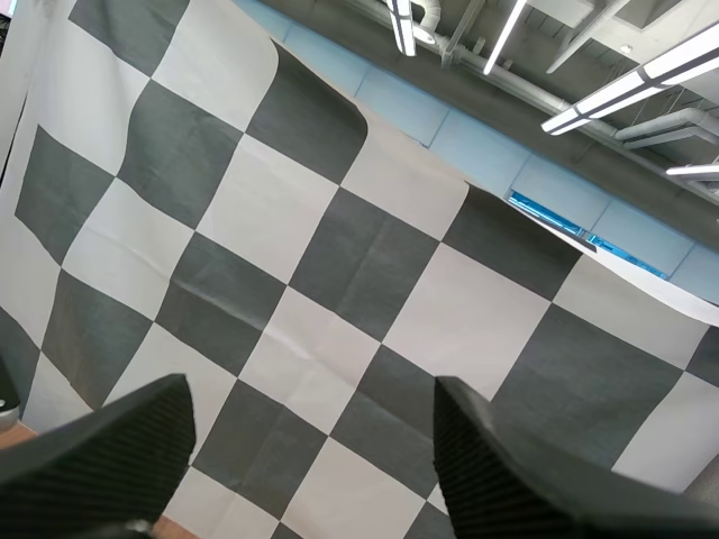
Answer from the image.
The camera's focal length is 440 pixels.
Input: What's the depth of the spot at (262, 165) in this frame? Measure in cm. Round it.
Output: Approx. 61 centimeters
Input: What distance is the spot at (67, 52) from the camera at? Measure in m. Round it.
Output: Approx. 0.63 meters
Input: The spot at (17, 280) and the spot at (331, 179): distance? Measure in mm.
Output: Approx. 546 millimeters
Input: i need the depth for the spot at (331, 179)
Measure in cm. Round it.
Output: Approx. 59 centimeters
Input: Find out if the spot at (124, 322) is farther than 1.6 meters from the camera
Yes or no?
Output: No
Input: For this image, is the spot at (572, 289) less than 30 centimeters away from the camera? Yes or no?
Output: No
